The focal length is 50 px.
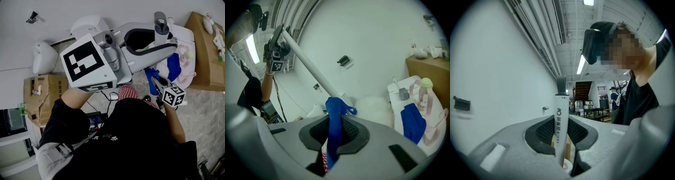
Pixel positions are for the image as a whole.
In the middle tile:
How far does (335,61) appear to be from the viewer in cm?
92.7

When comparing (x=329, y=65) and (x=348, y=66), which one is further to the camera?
(x=329, y=65)

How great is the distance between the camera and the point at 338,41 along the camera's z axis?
71.7cm

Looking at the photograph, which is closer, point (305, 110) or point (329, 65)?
point (329, 65)

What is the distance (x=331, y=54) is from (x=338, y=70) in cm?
33.6

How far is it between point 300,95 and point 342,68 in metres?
2.16

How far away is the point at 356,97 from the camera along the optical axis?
1.03 metres

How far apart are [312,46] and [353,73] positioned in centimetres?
115.8

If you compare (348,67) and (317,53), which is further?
(317,53)

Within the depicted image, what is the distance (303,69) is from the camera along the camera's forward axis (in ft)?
5.39

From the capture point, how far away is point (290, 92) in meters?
1.84

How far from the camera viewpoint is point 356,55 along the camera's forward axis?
27.25 inches

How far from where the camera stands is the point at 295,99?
6.194 ft

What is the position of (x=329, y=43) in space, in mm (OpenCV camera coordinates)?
(-129, -828, 802)

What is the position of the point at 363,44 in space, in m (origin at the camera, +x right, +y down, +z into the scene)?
(0.382, -0.605, 0.565)

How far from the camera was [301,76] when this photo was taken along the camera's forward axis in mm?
1951

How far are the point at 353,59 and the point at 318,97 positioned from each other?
1681 millimetres
